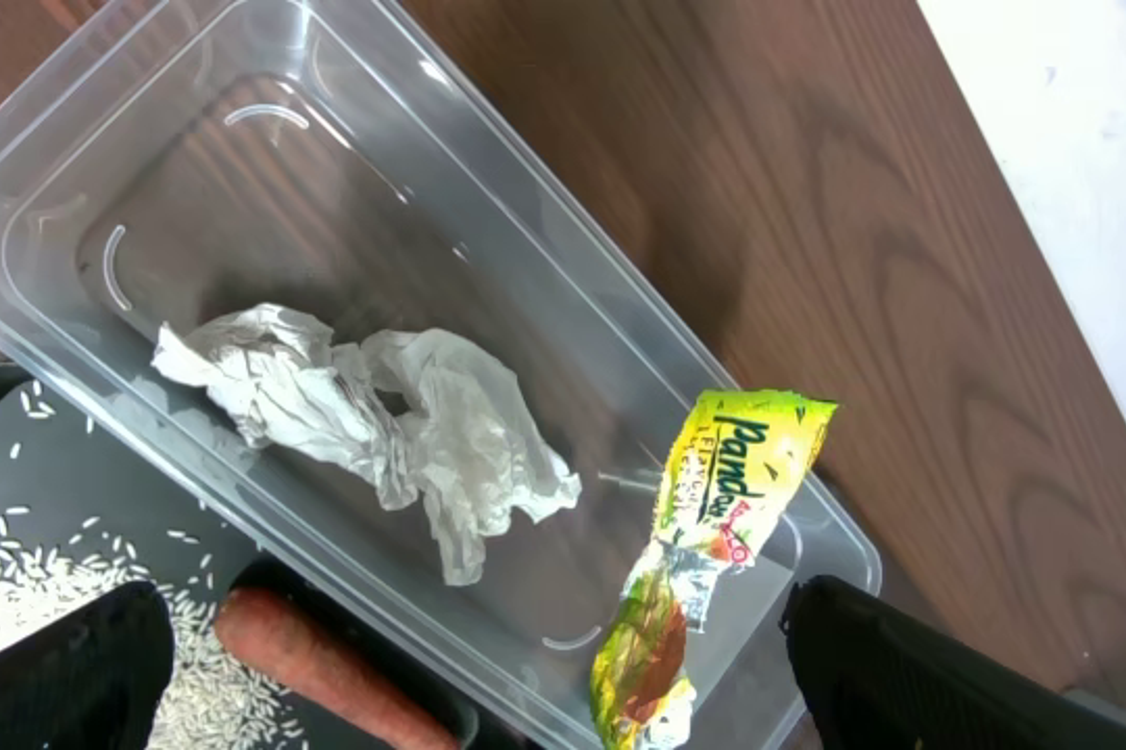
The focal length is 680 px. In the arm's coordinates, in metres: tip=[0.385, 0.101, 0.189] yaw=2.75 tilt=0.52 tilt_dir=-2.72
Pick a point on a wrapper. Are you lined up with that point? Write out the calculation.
Wrapper: at (753, 430)
Going straight down, the gripper lands at: (308, 429)
Offset right in the picture: about 0.138 m
Offset up in the picture: about 0.004 m
Picture right, in the arm's axes = (cos(yaw), sin(yaw)) = (cos(2.75), sin(2.75)) = (-0.924, 0.382)
Picture up, in the arm's axes = (-sin(yaw), cos(yaw)) = (-0.382, -0.924)
Move = offset right * picture right + offset up * picture up = 0.138 * (-0.924, 0.382) + 0.004 * (-0.382, -0.924) = (-0.129, 0.049) m
New position = tip + move = (0.385, 0.101) + (-0.129, 0.049) = (0.256, 0.150) m
Length of the move = sqrt((-0.129)^2 + 0.049^2) = 0.138 m
Lined up (within 0.02 m)? 0.138 >= 0.02, so no
